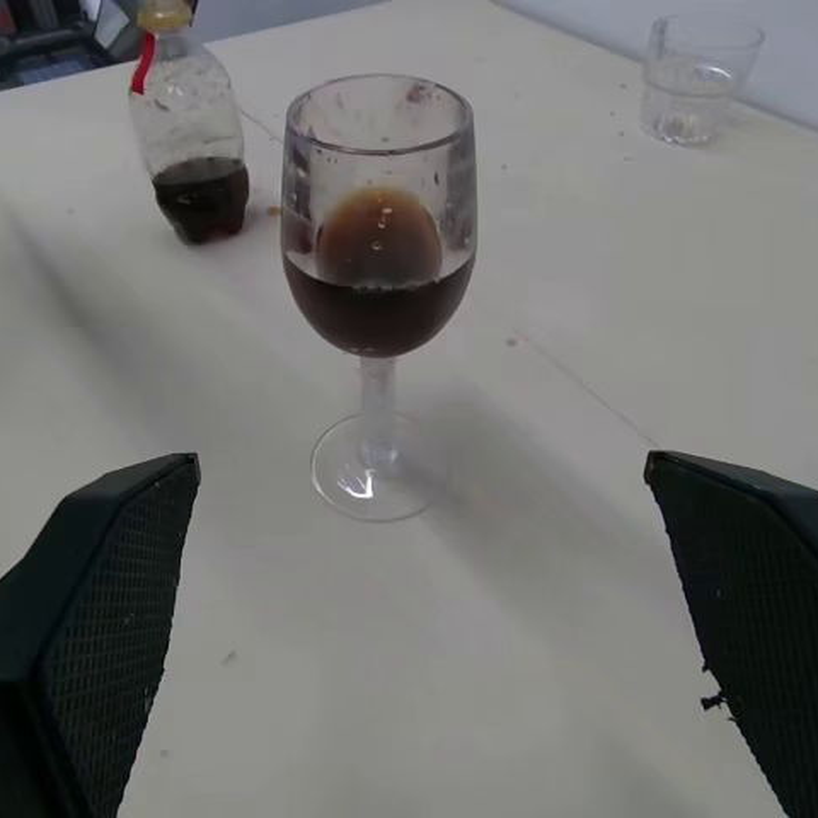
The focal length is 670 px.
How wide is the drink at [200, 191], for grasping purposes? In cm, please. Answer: Close to 5.7 cm.
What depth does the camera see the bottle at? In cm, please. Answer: Maybe 39.2 cm.
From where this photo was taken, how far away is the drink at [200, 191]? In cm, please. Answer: 42.2 cm.
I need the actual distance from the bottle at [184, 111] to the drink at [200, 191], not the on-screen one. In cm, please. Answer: 4.8 cm or so.
